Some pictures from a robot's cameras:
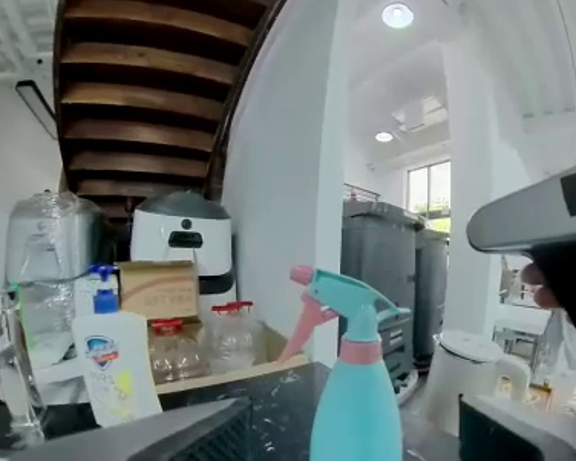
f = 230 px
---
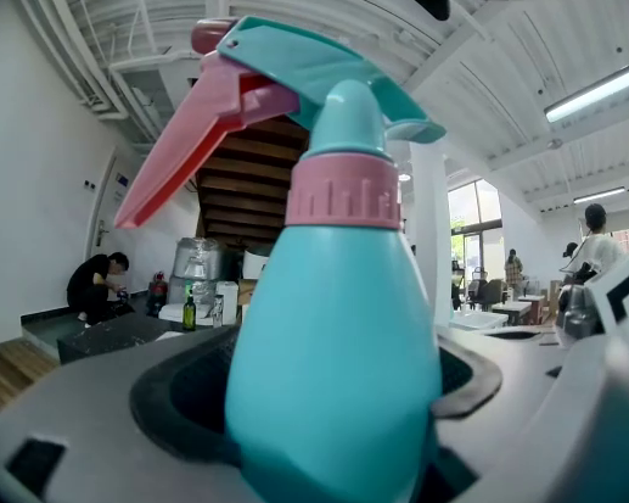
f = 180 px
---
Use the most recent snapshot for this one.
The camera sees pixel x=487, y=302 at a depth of 91.4 inches.
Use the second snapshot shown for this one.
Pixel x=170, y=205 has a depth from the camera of 122.5 inches.
